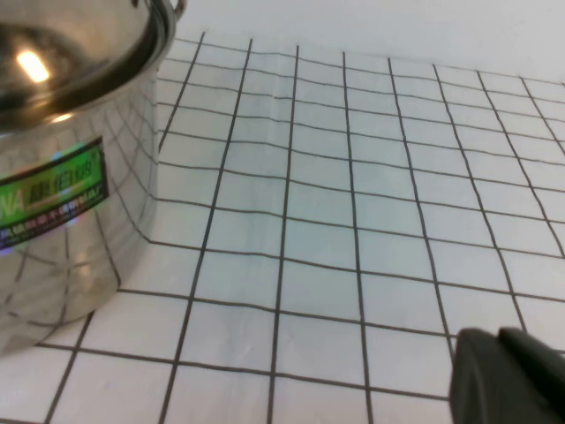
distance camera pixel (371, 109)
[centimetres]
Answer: About 47.3 centimetres.
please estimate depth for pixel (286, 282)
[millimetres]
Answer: 316 millimetres or so.
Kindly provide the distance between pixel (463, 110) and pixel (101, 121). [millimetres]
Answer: About 379 millimetres apart.
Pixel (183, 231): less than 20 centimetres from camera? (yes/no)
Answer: No.
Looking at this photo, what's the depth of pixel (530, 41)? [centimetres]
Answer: It's roughly 53.4 centimetres from the lens.
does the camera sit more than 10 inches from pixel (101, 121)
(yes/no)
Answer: No.
